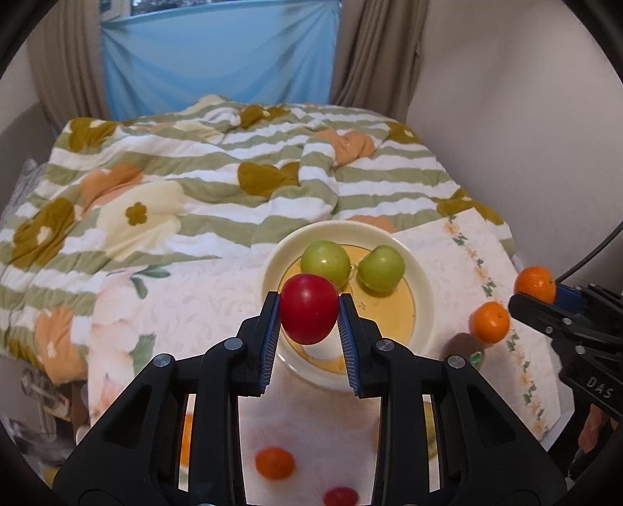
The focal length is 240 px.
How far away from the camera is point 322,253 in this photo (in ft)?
0.808

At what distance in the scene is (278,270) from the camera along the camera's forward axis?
26.5 centimetres

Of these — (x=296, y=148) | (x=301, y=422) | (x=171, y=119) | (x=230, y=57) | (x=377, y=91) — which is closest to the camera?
(x=301, y=422)

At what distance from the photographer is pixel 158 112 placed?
104.2cm

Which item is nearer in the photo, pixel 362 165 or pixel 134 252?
pixel 134 252

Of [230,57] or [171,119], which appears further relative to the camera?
[230,57]

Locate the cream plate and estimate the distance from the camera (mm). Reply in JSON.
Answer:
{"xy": [423, 296], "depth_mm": 259}

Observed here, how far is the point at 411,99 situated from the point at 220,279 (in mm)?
1366

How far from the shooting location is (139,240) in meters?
0.495

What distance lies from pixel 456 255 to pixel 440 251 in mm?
31

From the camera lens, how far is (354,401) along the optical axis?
0.198 m

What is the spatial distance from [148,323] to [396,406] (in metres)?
0.276

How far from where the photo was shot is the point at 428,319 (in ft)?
0.768

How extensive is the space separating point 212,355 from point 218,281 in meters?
0.217

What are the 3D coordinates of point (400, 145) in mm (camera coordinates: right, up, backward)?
(373, 383, -891)

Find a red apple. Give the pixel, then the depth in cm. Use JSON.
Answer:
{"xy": [310, 313], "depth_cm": 10.3}

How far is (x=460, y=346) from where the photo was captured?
20.6cm

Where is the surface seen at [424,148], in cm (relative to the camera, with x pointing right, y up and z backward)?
(48.5, 38.1, -88.9)

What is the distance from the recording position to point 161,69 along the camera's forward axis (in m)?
0.860
